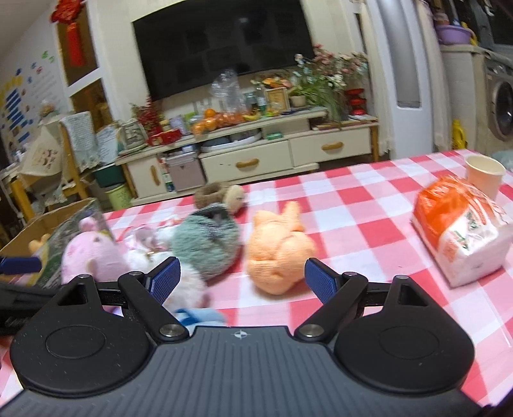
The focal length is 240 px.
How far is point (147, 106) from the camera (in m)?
1.444
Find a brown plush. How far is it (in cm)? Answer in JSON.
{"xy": [211, 193], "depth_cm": 40.1}
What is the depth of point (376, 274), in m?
0.206
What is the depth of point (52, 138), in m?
1.087
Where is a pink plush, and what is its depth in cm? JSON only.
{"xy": [91, 252], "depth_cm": 20.1}
